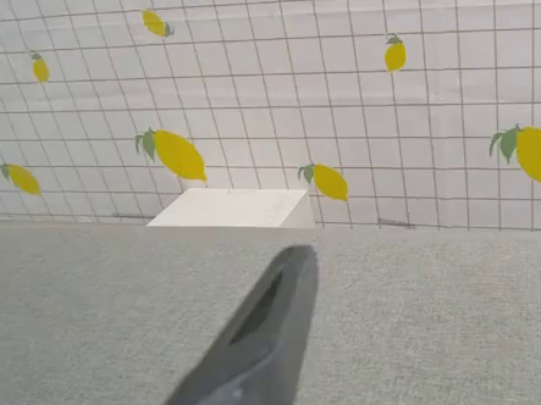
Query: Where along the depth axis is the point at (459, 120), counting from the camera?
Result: Roughly 82.9 cm.
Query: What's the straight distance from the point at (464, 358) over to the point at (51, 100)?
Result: Roughly 97.9 cm.
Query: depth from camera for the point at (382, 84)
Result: Roughly 85.3 cm.
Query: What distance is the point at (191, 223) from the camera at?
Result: Roughly 96.3 cm.
